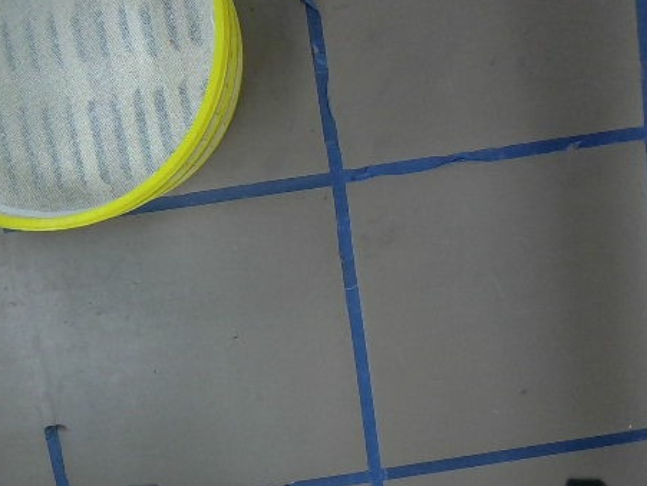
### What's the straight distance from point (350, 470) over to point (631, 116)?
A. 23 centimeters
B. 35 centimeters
B

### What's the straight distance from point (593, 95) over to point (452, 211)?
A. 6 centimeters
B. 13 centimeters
B

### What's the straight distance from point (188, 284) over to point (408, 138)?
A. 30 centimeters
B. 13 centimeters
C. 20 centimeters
C

